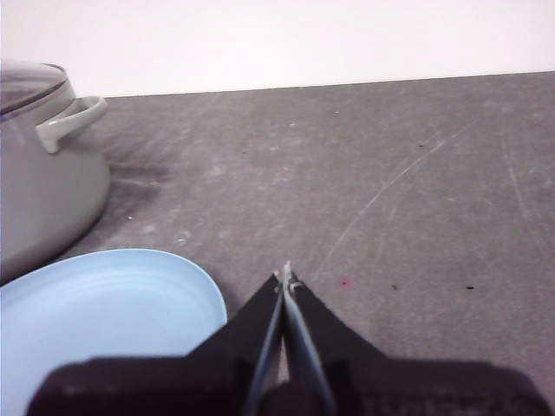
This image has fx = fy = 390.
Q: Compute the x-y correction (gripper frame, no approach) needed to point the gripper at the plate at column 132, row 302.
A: Left 11.4 cm, down 10.2 cm.
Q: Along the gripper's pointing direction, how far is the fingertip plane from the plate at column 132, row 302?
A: 13.4 cm.
